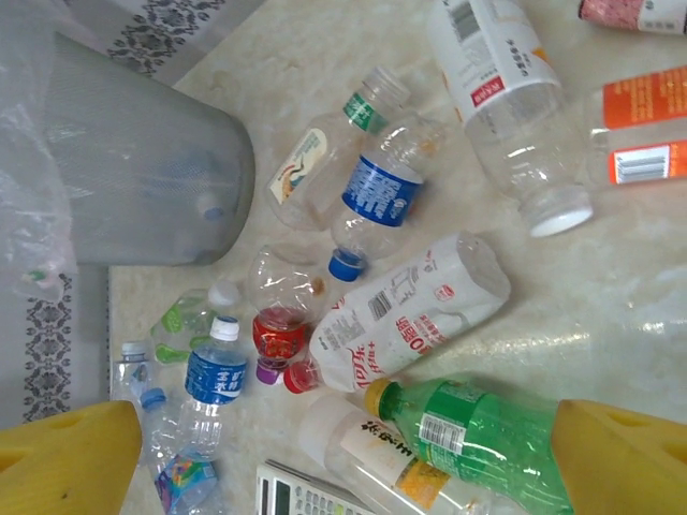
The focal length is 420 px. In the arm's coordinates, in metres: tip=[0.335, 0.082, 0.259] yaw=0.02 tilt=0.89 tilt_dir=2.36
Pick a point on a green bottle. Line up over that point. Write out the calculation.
Green bottle: pixel (487, 439)
Spot straight below the gripper: (586, 355)
Error right in the image ≈ -0.048 m
Error up in the image ≈ -0.051 m
Image right, in the arm's axes = (cos(yaw), sin(yaw)) = (cos(0.02), sin(0.02)) = (1.000, 0.020)
Image up, in the arm's axes = (-sin(yaw), cos(yaw)) = (-0.020, 1.000)
Move = error right × image right + error up × image up = -0.048 × (1.000, 0.020) + (-0.051) × (-0.020, 1.000) = (-0.047, -0.052) m
Target = tip + move = (0.335, 0.082) + (-0.047, -0.052) = (0.288, 0.030) m
Length of the move = √((-0.047)² + (-0.052)²) = 0.070 m
Lined up before moving (within 0.02 m)? 0.070 ≥ 0.02, so no
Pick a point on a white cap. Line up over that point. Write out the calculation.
White cap: pixel (325, 413)
Spot straight below the gripper: (586, 355)
Error right in the image ≈ -0.193 m
Error up in the image ≈ -0.055 m
Image right, in the arm's axes = (cos(yaw), sin(yaw)) = (cos(0.02), sin(0.02)) = (1.000, 0.020)
Image up, in the arm's axes = (-sin(yaw), cos(yaw)) = (-0.020, 1.000)
Move = error right × image right + error up × image up = -0.193 × (1.000, 0.020) + (-0.055) × (-0.020, 1.000) = (-0.192, -0.059) m
Target = tip + move = (0.335, 0.082) + (-0.192, -0.059) = (0.143, 0.023) m
Length of the move = √((-0.192)² + (-0.059)²) = 0.201 m
Lined up before moving (within 0.02 m)? 0.201 ≥ 0.02, so no
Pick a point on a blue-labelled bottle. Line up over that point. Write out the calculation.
Blue-labelled bottle: pixel (216, 374)
Spot straight below the gripper: (586, 355)
Error right in the image ≈ -0.349 m
Error up in the image ≈ -0.033 m
Image right, in the arm's axes = (cos(yaw), sin(yaw)) = (cos(0.02), sin(0.02)) = (1.000, 0.020)
Image up, in the arm's axes = (-sin(yaw), cos(yaw)) = (-0.020, 1.000)
Move = error right × image right + error up × image up = -0.349 × (1.000, 0.020) + (-0.033) × (-0.020, 1.000) = (-0.348, -0.040) m
Target = tip + move = (0.335, 0.082) + (-0.348, -0.040) = (-0.013, 0.042) m
Length of the move = √((-0.348)² + (-0.040)²) = 0.350 m
Lined up before moving (within 0.02 m)? 0.350 ≥ 0.02, so no
